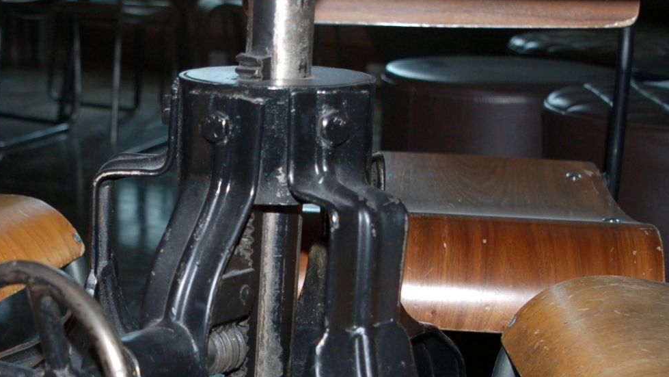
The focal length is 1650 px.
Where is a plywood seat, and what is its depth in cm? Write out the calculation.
Pixel: (508, 233)
Opposite edges: (408, 233), (657, 236)
Span in pixels = √((657 − 408)² + (236 − 233)²) = 249 px
Physical span ≈ 24.8 cm
Depth = focal length × physical span ÷ span in pixels = 1650 × 24.8 ÷ 249 = 164.3 cm
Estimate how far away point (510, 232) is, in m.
1.646
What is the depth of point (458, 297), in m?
1.627
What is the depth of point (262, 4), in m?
1.325
